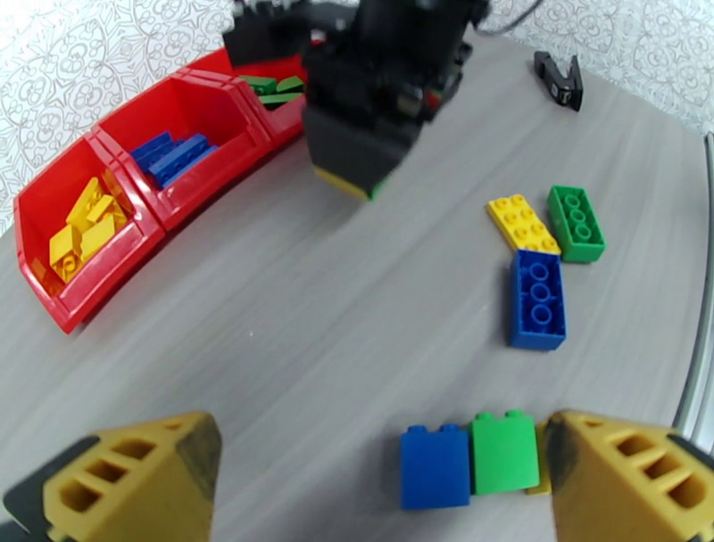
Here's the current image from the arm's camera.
With y measured downward from the top of the image, whose center has the lower y number, the yellow brick at (524, 230) or the blue lego at (435, 458)?
A) the blue lego
B) the yellow brick
-> B)
Suppose the blue brick at (536, 277) gets nudged to the right in the picture; would it end up more centred?
A) no
B) yes
-> A)
Would a small pan to the right move the yellow brick at (524, 230) closer to the edge of the picture?
A) yes
B) no
-> B)
